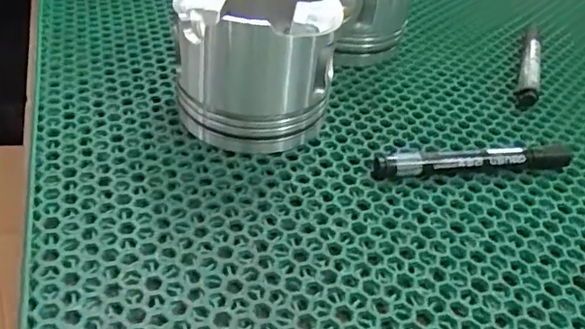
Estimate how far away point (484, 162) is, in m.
0.367
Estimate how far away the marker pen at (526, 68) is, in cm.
49.3
